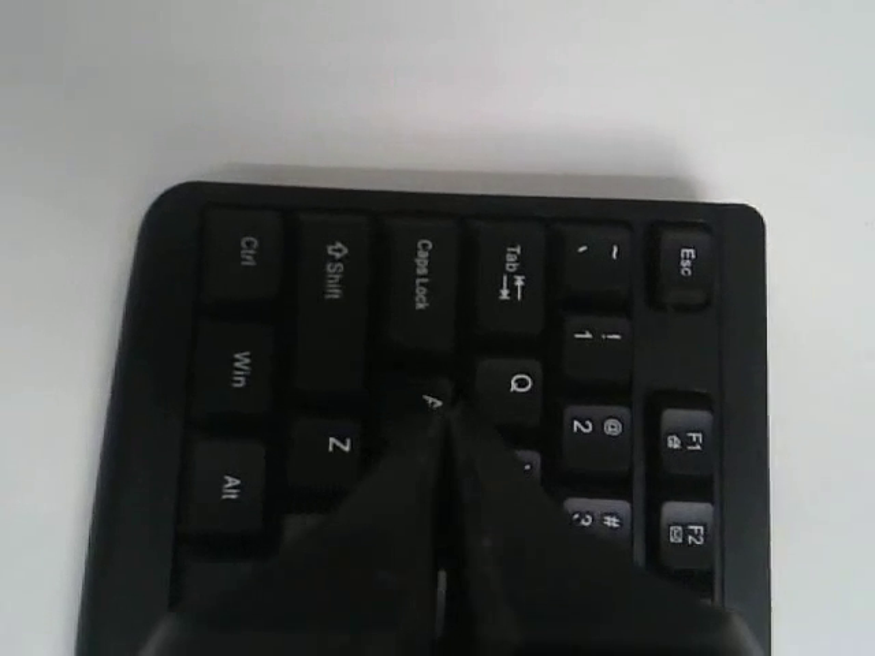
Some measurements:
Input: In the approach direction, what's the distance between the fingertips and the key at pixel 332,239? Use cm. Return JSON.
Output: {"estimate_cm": 4.0}
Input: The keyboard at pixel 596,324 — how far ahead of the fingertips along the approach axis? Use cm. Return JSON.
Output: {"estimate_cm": 3.3}
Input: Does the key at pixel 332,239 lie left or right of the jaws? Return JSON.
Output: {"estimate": "left"}
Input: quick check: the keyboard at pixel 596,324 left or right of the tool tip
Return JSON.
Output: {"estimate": "right"}
